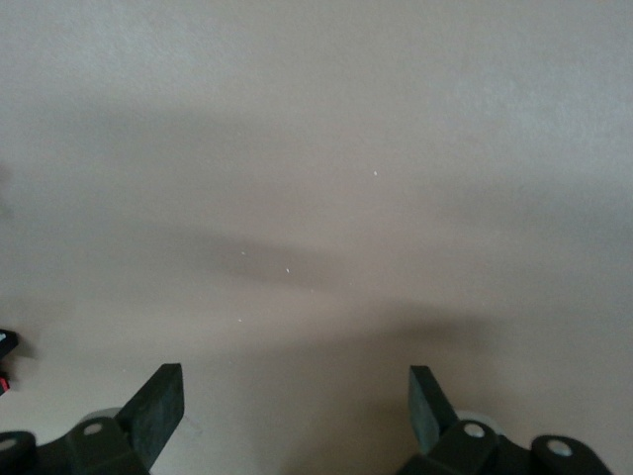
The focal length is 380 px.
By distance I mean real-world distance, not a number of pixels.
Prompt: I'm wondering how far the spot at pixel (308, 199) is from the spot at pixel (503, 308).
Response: 16.6 cm.

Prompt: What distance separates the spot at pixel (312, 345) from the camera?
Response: 30.7 cm.

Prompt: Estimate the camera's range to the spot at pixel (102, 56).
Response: 25.4 cm.

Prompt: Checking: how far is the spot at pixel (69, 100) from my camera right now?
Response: 26.5 cm.

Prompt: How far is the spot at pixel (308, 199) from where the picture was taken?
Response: 27.1 cm.

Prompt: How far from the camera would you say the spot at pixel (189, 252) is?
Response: 29.2 cm.

